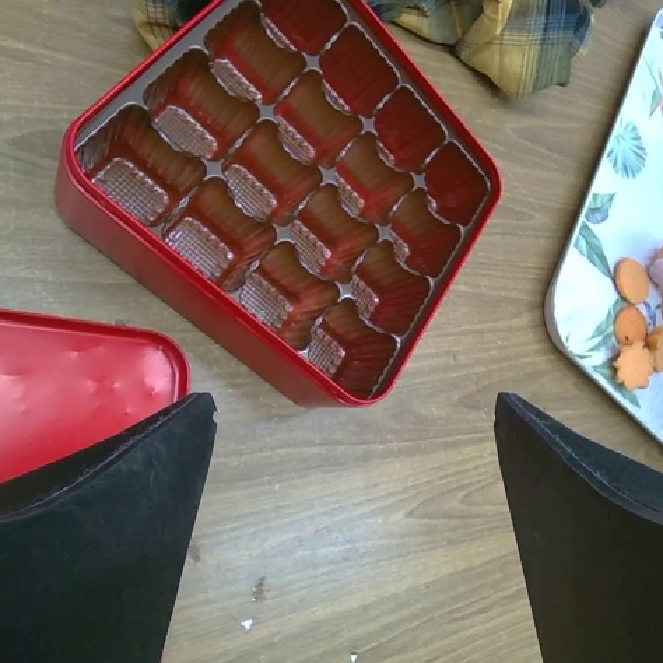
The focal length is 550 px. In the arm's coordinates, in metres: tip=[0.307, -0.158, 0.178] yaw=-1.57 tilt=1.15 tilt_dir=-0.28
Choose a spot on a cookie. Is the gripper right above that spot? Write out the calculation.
Cookie: pixel (630, 274)
Where the gripper would land: (195, 424)
Gap right in the image: about 0.365 m
Gap up in the image: about 0.138 m
Image right, in the arm's axes = (cos(yaw), sin(yaw)) = (cos(-1.57), sin(-1.57)) = (0.001, -1.000)
Image up, in the arm's axes = (-sin(yaw), cos(yaw)) = (1.000, 0.001)
Move = gap right * image right + gap up * image up = 0.365 * (0.001, -1.000) + 0.138 * (1.000, 0.001) = (0.138, -0.365) m
New position = tip + move = (0.307, -0.158) + (0.138, -0.365) = (0.445, -0.523) m
Distance to move = sqrt(0.138^2 + (-0.365)^2) = 0.390 m
Lined up (within 0.02 m)? 0.390 >= 0.02, so no
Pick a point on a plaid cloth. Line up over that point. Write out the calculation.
Plaid cloth: pixel (521, 39)
Where the gripper would land: (195, 424)
Gap right in the image: about 0.198 m
Gap up in the image: about 0.277 m
Image right, in the arm's axes = (cos(yaw), sin(yaw)) = (cos(-1.57), sin(-1.57)) = (0.001, -1.000)
Image up, in the arm's axes = (-sin(yaw), cos(yaw)) = (1.000, 0.001)
Move = gap right * image right + gap up * image up = 0.198 * (0.001, -1.000) + 0.277 * (1.000, 0.001) = (0.277, -0.198) m
New position = tip + move = (0.307, -0.158) + (0.277, -0.198) = (0.584, -0.356) m
Distance to move = sqrt(0.277^2 + (-0.198)^2) = 0.340 m
Lined up to begin with (within 0.02 m)? 0.340 >= 0.02, so no
